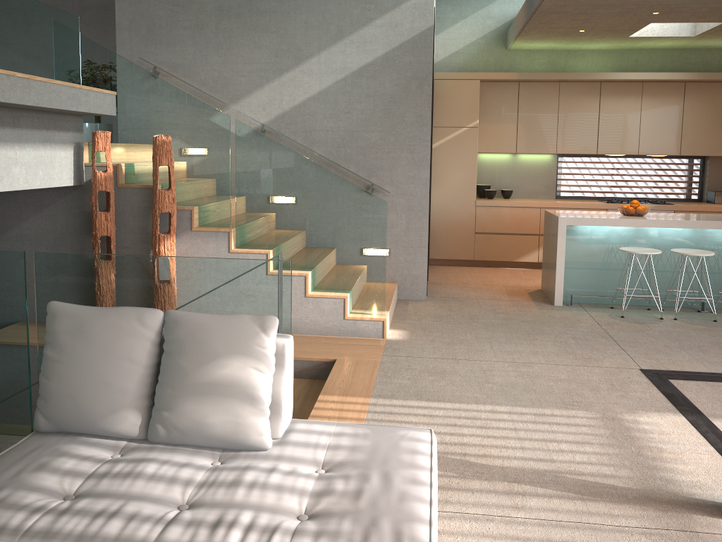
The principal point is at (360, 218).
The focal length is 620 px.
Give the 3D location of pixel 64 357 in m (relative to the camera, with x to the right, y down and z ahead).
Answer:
(-1.14, 0.53, 2.39)

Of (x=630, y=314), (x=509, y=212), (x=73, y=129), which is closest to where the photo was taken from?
(x=73, y=129)

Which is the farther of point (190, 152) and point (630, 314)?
point (630, 314)

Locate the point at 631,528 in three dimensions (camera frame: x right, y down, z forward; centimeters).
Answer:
(110, 126, 253)

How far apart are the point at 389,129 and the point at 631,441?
12.5 ft

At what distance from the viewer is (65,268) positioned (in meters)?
3.14

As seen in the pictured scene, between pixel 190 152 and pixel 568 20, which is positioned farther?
pixel 568 20

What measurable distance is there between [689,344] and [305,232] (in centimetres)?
324

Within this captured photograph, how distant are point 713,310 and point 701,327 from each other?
663 millimetres

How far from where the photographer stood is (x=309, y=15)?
20.6 ft

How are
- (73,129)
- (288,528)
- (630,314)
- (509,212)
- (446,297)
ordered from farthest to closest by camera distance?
(509,212) > (446,297) > (630,314) > (73,129) > (288,528)

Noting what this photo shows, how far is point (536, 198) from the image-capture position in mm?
8796

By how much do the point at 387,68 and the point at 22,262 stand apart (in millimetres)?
4046

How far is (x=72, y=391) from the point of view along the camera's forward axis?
2.37m

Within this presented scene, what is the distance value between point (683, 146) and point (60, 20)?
7.34 metres

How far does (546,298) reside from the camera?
6616 millimetres

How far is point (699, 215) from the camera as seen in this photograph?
6.56 m

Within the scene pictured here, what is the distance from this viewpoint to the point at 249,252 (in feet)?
16.8

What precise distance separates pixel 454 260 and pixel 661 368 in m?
4.13

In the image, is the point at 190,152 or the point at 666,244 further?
the point at 666,244

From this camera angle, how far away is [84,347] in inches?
94.2

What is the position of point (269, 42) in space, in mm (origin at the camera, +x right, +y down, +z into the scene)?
(-931, -1792, 6351)

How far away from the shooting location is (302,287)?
511cm
